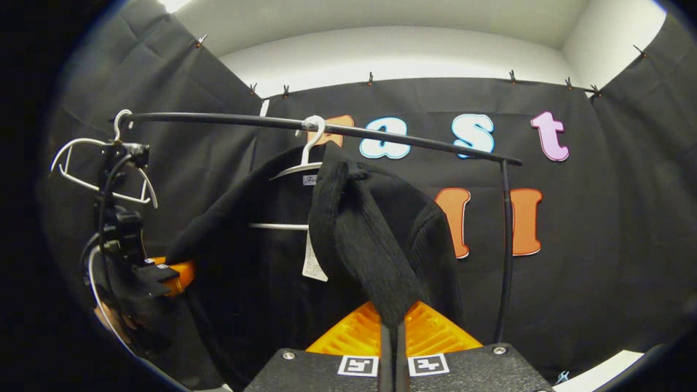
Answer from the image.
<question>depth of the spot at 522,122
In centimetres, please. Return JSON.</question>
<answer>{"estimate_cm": 74.7}</answer>
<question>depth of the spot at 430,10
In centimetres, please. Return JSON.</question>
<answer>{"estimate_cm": 143.9}</answer>
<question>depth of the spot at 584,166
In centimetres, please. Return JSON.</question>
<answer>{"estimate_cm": 58.4}</answer>
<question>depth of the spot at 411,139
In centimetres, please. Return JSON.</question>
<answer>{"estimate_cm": 38.8}</answer>
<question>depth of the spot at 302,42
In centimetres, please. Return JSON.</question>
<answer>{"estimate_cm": 191.2}</answer>
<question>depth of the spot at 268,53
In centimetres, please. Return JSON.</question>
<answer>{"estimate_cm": 194.3}</answer>
